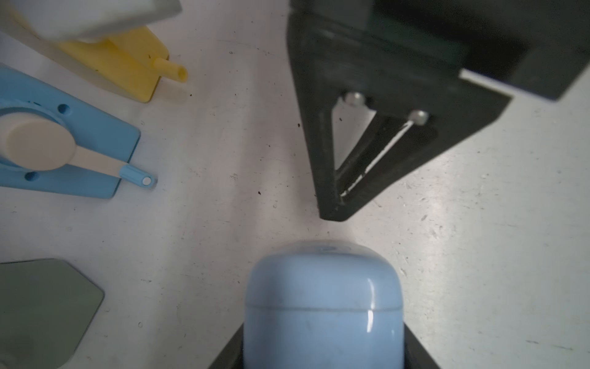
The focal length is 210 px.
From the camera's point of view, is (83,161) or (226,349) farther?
(83,161)

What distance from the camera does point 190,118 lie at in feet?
0.545

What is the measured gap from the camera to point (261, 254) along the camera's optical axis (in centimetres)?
14.9

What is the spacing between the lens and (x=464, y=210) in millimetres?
137

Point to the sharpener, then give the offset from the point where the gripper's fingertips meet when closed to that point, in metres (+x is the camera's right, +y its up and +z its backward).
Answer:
(321,303), offset (0.002, 0.021, 0.033)

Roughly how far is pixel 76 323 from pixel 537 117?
1.137 feet

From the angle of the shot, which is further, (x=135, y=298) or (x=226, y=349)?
(x=135, y=298)

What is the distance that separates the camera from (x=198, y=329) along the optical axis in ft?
0.490

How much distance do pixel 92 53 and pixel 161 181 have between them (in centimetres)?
8.2

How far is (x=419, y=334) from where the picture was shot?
0.133 m

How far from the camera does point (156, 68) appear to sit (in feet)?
0.509

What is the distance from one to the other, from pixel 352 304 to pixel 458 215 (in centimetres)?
11.4

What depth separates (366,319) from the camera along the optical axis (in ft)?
0.204

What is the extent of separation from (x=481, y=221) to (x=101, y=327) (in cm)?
28.5

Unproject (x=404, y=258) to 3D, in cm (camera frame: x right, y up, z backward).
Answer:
(6.0, -3.7, -13.8)

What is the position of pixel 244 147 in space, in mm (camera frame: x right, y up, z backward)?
(-53, 37, -159)

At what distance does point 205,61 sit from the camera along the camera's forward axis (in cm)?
17.0

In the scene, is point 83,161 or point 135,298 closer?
point 83,161
